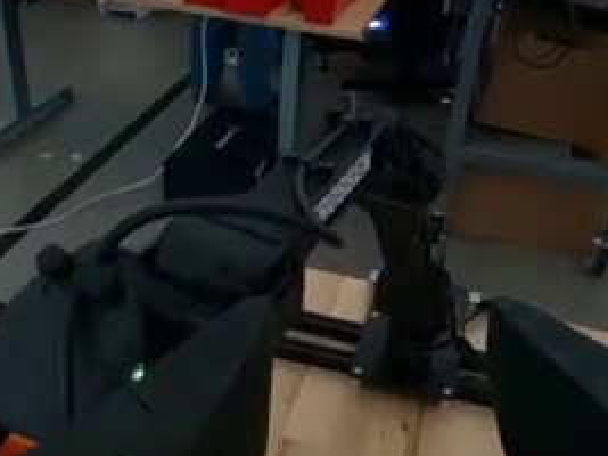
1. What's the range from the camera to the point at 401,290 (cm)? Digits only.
79.7
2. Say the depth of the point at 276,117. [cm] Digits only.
310.2
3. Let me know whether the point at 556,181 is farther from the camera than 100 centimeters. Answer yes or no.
yes
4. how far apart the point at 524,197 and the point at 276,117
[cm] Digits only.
109.3
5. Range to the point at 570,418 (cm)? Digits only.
8.0
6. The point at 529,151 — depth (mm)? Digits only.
2489
